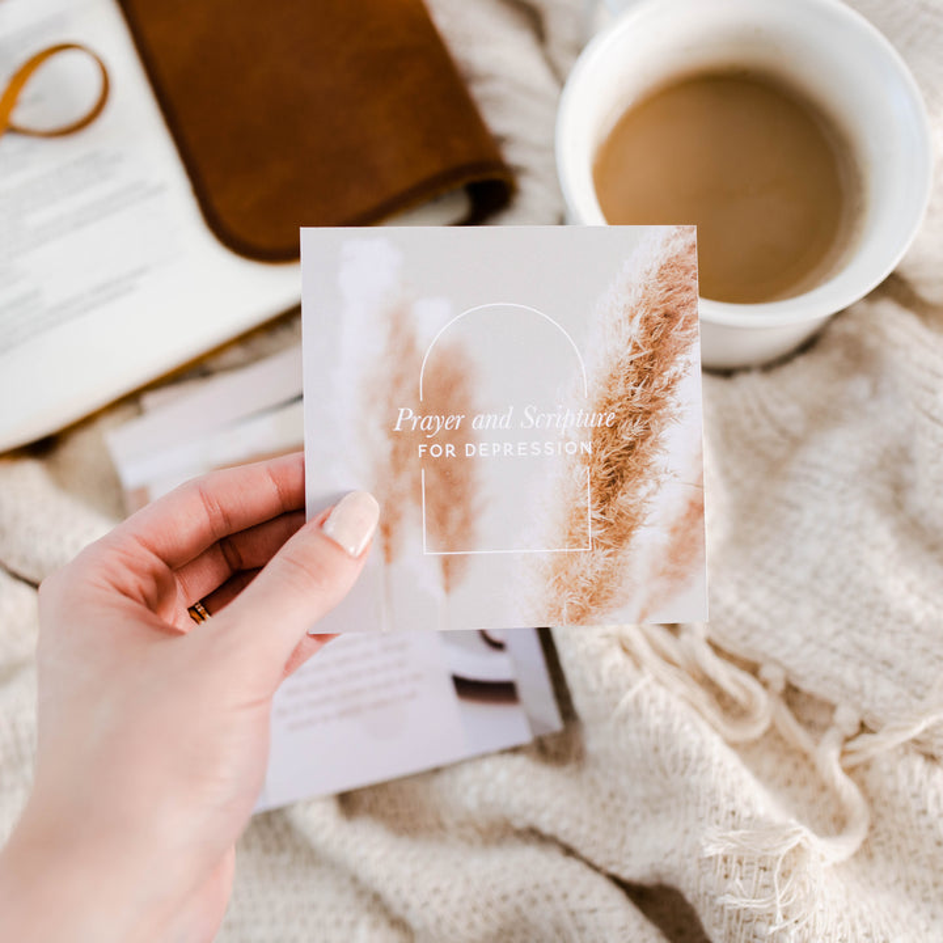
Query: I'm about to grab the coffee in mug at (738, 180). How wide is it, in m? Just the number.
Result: 0.075
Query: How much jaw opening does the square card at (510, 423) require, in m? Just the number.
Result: 0.109
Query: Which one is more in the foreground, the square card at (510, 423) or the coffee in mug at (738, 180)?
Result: square card
